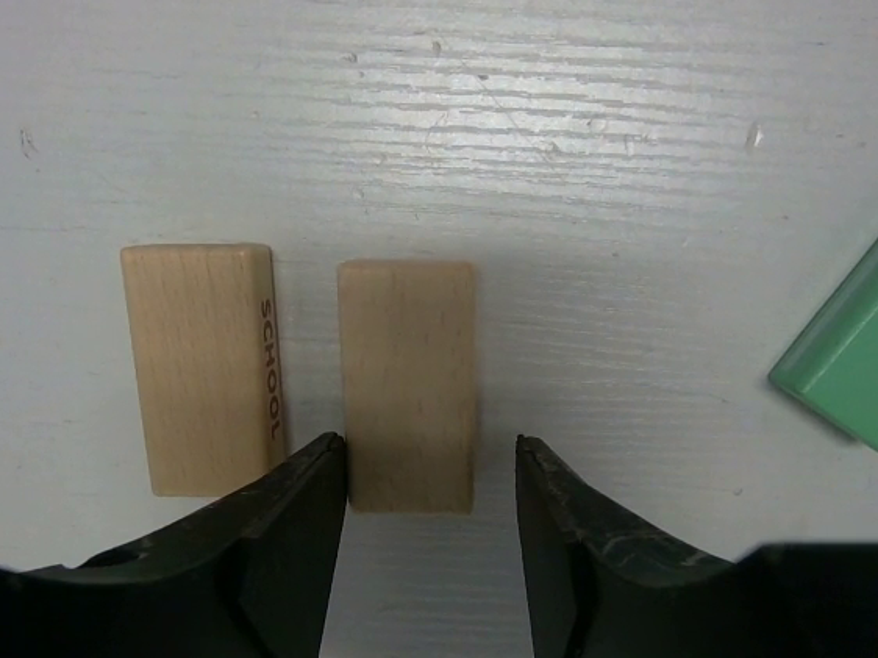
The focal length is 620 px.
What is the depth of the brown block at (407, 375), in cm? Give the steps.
Physical span ≈ 5.9 cm
Opposite edges: (407, 261), (407, 511)
Span in the image = 511 - 261 = 250 px
Distance = focal length * physical span / span in the image = 620 * 5.9 / 250 = 14.6 cm
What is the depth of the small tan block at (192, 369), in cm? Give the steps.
Physical span ≈ 3.2 cm
Opposite edges: (136, 374), (279, 362)
Span in the image = sqrt((279 - 136)^2 + (374 - 362)^2) = 144 px
Distance = focal length * physical span / span in the image = 620 * 3.2 / 144 = 13.8 cm
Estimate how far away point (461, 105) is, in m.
0.136
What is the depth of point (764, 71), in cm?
13.2
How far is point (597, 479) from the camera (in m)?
0.156
